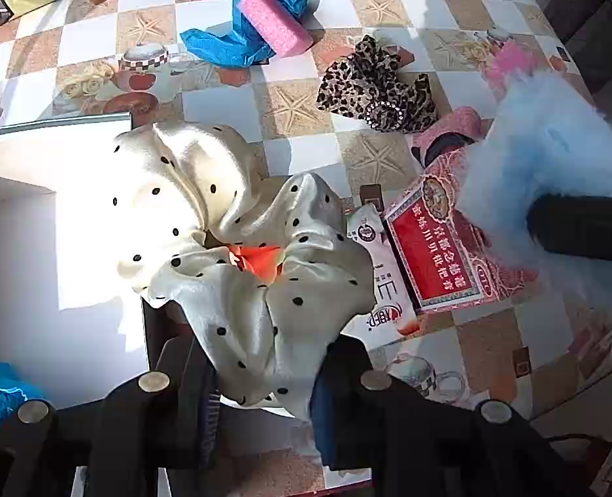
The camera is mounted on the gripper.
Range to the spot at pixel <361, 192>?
33.3 cm.
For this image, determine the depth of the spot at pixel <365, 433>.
7.4 cm.
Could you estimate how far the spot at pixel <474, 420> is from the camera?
7.3 cm.
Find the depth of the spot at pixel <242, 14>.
31.9 cm.
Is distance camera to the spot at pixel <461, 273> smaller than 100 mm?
No.
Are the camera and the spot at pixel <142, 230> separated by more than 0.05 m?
Yes.
